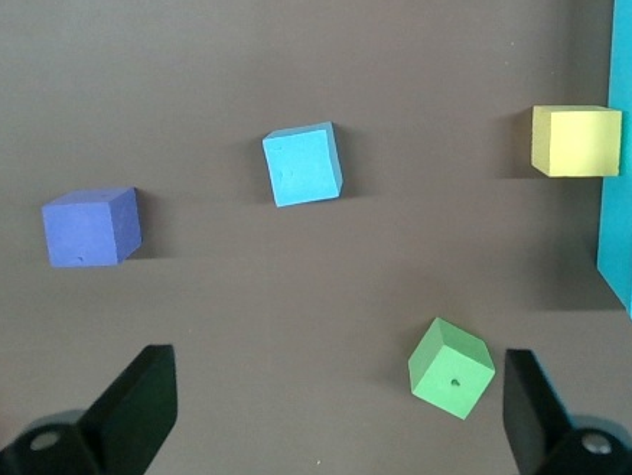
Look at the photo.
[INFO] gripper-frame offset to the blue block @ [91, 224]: Left: 25 centimeters; down: 4 centimeters; forward: 34 centimeters
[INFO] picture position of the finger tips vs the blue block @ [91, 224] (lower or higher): Lower
